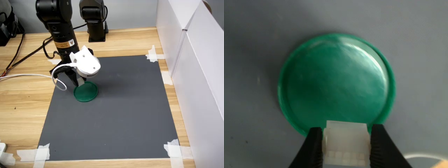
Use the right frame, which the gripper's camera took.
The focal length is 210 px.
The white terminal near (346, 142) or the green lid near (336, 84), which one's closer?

the white terminal

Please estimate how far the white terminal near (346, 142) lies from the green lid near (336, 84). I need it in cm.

5.4 centimetres

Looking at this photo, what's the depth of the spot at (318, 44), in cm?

14.7 centimetres

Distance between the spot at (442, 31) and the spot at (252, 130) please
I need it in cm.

16.3 centimetres

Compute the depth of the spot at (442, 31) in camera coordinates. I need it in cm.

15.2 centimetres

